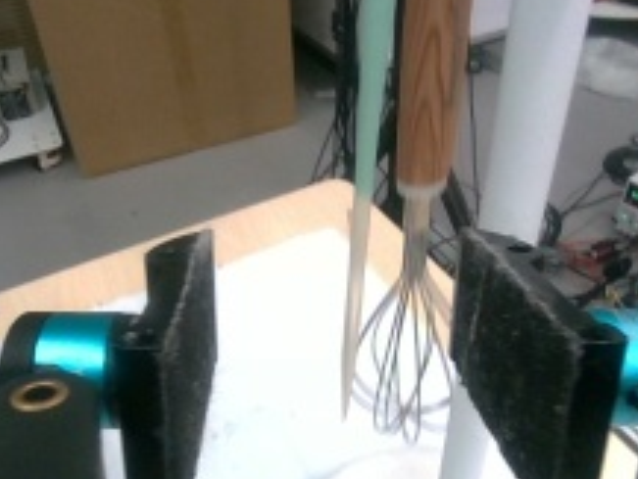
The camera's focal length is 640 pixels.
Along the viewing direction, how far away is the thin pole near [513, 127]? 0.18 m
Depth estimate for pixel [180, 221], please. 1.75 m
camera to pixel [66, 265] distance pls 1.63 m
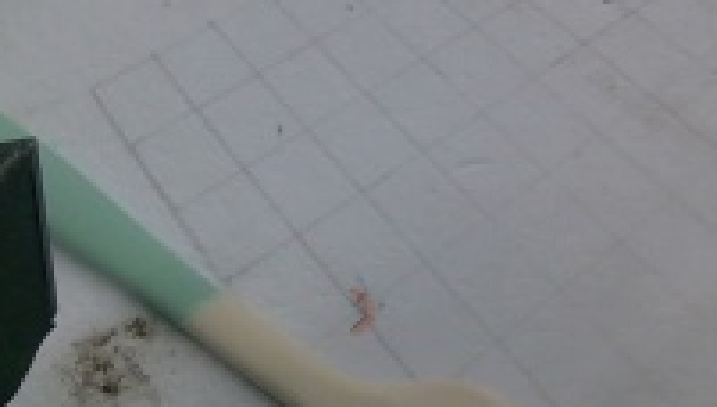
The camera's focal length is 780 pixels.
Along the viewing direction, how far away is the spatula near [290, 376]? 0.16 m
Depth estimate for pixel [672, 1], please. 0.22 m
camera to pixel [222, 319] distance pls 0.17 m
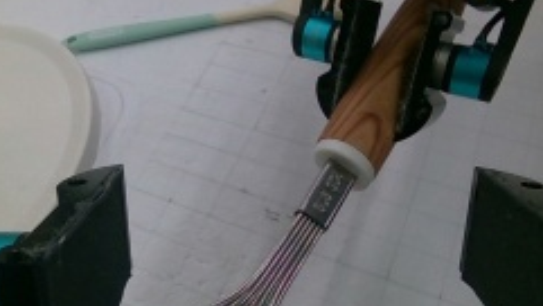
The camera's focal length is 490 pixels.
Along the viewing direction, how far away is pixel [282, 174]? 0.26 m
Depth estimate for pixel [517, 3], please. 0.14 m
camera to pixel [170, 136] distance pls 0.29 m
